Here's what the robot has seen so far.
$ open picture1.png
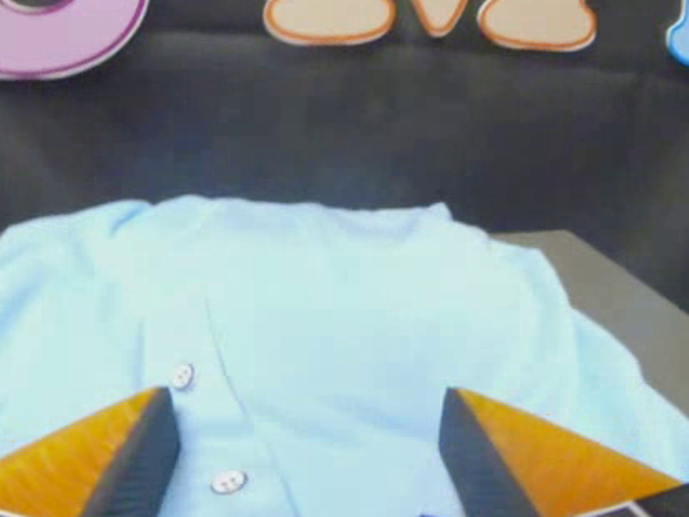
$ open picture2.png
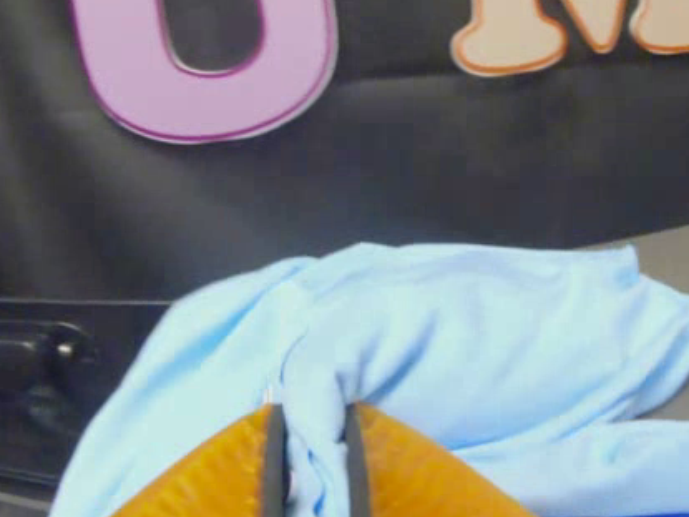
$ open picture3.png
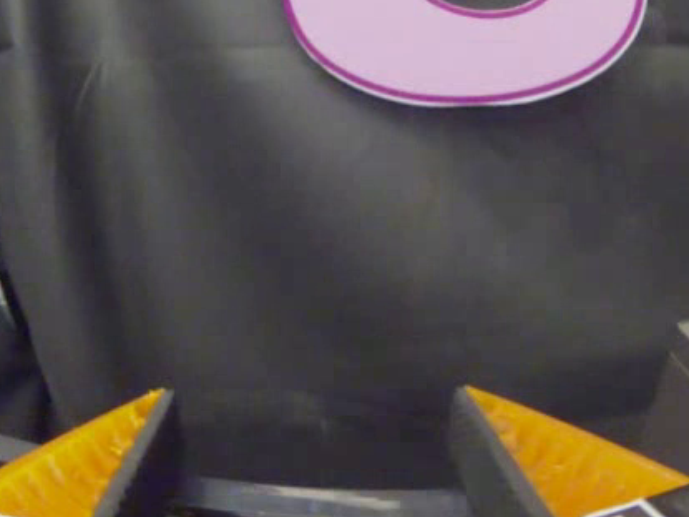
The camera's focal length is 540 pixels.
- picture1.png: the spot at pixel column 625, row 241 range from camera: 594 mm
